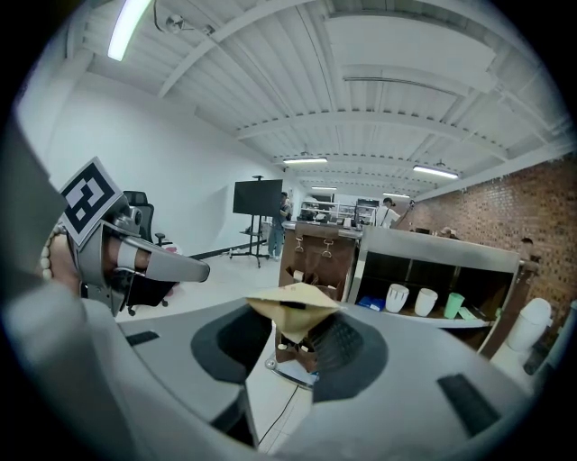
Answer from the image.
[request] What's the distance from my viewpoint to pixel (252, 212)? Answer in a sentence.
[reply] The camera is separated from pixel (252, 212) by 8.6 ft.
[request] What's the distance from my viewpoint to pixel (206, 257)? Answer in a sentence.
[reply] The camera is separated from pixel (206, 257) by 8.2 ft.
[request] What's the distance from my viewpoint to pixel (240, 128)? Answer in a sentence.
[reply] The camera is separated from pixel (240, 128) by 8.3 ft.
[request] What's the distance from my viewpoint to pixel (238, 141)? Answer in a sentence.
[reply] The camera is separated from pixel (238, 141) by 9.2 ft.
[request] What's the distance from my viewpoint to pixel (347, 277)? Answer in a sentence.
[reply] The camera is separated from pixel (347, 277) by 1.4 ft.
